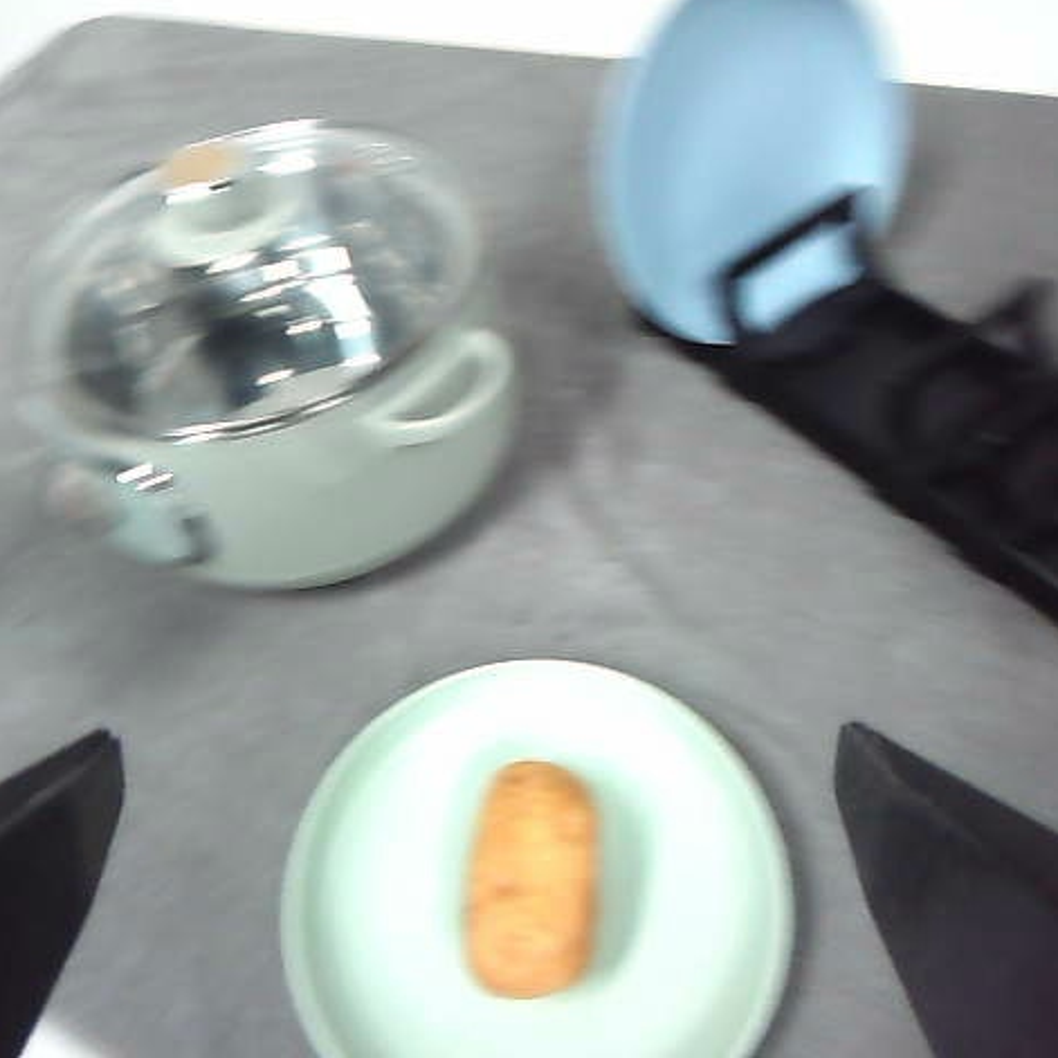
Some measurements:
To pick up the potato, how wide is it across?
4.8 centimetres
Distance from camera: which is greater, the potato or the blue plate at (758, 113)?
the blue plate
longest dimension the potato
8.6 centimetres
how far between the blue plate at (758, 113) and the pale green plate at (681, 980)
44.2 centimetres
